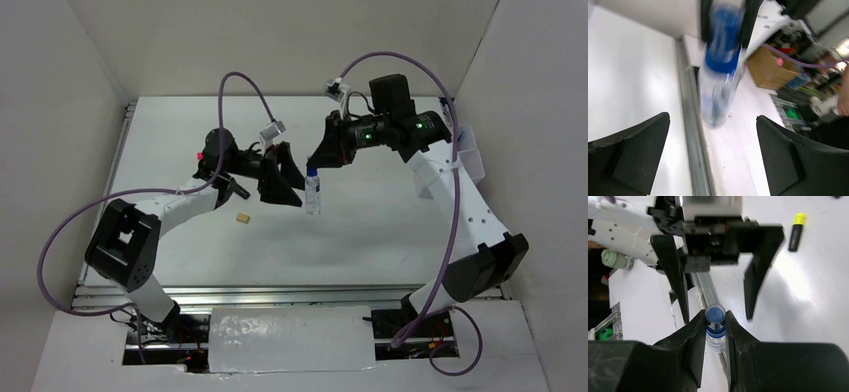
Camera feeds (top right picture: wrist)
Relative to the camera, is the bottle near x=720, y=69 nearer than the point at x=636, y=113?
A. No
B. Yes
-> B
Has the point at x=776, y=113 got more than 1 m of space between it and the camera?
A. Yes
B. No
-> B
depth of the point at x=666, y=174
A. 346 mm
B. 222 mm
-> A
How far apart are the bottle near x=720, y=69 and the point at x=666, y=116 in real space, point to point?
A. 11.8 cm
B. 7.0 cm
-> B
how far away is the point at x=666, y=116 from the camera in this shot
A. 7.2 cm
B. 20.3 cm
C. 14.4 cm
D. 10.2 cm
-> C
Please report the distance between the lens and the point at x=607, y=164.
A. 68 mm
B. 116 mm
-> A
